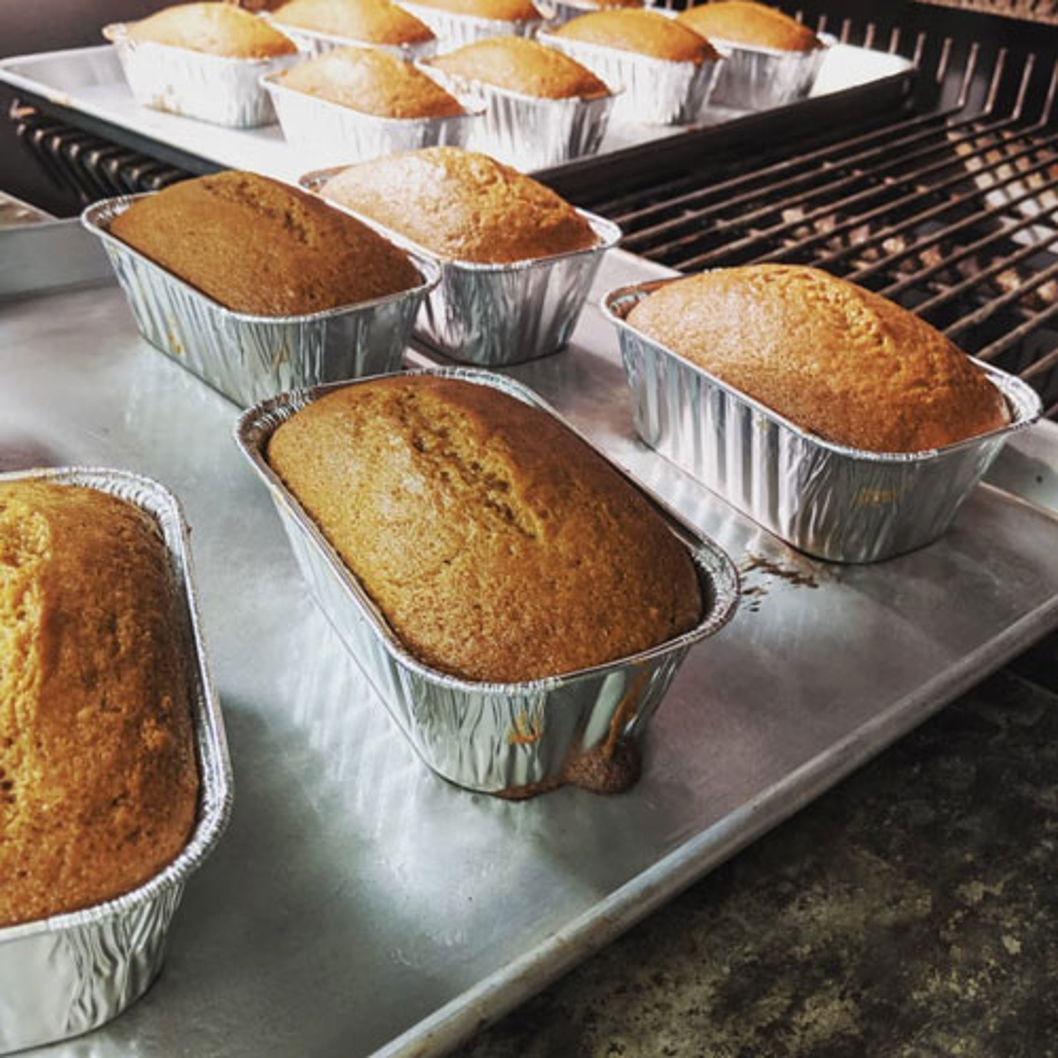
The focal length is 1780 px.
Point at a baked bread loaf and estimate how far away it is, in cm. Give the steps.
Location: (485, 527)
Edge pixels: (286, 422), (684, 629)
Span in pixels = sqrt((684 - 286)^2 + (629 - 422)^2) = 449 px
True span: about 11.9 cm
Distance = focal length * true span / span in pixels = 1780 * 11.9 / 449 = 47.2 cm
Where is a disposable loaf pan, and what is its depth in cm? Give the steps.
Location: (468, 707)
Edge pixels: (235, 432), (633, 737)
Span in pixels = sqrt((633 - 235)^2 + (737 - 432)^2) = 501 px
True span: about 12.6 cm
Distance = focal length * true span / span in pixels = 1780 * 12.6 / 501 = 44.8 cm
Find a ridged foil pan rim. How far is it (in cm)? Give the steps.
Location: (299, 398)
Edge pixels: (235, 436), (718, 631)
Span in pixels = sqrt((718 - 235)^2 + (631 - 436)^2) = 521 px
True span: about 15.2 cm
Distance = focal length * true span / span in pixels = 1780 * 15.2 / 521 = 51.9 cm
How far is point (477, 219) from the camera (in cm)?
66.2
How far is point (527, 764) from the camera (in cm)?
44.8
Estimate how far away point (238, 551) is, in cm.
54.9
